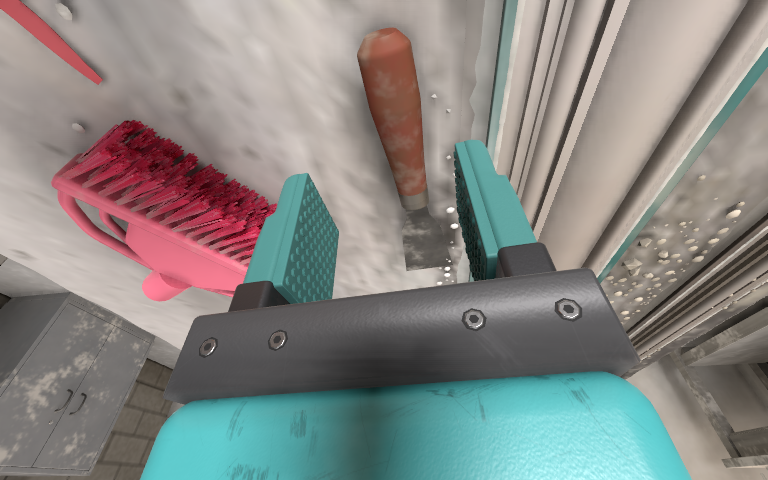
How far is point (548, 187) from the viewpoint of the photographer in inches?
8.16

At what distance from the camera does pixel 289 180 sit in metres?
0.118

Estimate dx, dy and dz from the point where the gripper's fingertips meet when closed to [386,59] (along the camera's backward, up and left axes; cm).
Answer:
(-1.3, 6.5, 0.1)

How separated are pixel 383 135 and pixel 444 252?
0.475 ft

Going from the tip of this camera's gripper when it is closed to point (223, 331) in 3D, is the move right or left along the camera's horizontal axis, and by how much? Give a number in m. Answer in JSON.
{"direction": "left", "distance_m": 0.041}

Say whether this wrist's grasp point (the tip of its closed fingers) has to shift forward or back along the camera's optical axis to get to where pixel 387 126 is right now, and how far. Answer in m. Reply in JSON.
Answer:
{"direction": "forward", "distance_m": 0.040}

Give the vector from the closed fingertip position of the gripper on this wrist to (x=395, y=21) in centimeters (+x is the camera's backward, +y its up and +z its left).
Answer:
(-1.8, 8.7, -0.4)

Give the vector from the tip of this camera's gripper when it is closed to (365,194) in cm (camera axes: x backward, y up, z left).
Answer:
(-10.5, 1.5, 1.6)

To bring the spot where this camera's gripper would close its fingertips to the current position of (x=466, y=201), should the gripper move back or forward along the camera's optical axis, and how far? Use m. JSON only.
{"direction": "back", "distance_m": 0.034}

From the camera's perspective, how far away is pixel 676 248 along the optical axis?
0.953 feet

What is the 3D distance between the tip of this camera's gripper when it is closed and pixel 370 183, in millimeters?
100

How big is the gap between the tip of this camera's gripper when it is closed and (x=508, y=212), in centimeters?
5.7

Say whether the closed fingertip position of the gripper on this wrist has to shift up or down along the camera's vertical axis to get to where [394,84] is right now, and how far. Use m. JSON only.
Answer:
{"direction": "up", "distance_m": 0.058}

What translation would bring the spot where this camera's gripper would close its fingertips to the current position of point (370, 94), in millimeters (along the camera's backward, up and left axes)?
(-29, 56, 9)

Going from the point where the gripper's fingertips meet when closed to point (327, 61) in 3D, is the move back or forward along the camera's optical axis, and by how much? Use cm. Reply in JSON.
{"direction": "forward", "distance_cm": 3.2}

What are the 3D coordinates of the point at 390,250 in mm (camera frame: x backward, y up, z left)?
(-291, -10, -6)

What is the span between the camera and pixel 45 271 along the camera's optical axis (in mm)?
315

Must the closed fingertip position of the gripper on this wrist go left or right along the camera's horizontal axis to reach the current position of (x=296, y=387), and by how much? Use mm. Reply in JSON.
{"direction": "left", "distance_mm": 20}

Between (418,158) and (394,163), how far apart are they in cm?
1.5

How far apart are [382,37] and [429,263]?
0.681 feet
